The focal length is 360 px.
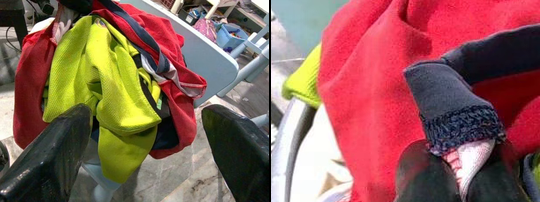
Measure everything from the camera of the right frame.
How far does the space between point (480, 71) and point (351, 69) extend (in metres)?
0.058

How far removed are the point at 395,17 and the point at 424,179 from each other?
92mm

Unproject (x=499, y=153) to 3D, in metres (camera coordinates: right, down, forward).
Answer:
(0.020, 0.011, 0.075)

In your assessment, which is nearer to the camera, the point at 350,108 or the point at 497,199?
the point at 497,199

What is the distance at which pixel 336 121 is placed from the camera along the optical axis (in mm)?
151

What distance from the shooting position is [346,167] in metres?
0.156

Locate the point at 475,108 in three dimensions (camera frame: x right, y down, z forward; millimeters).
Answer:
(15, 2, 77)

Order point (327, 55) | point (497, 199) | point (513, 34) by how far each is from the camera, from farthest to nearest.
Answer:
point (327, 55), point (513, 34), point (497, 199)

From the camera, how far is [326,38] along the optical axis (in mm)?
176

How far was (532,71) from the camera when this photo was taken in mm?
117

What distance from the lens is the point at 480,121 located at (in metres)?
0.075

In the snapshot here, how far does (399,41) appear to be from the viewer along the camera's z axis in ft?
0.452

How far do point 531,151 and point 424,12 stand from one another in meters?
0.078

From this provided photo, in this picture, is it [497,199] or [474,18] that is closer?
[497,199]

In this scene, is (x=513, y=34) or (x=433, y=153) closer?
(x=433, y=153)

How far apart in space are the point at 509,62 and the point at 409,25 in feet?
0.173

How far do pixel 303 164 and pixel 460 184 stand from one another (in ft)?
0.391

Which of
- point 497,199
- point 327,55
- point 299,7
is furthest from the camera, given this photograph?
point 299,7

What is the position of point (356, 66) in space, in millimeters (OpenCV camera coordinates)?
(-20, -14, 149)

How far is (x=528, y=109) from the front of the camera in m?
0.111

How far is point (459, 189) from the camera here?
6.9cm

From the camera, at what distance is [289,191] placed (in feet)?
0.575
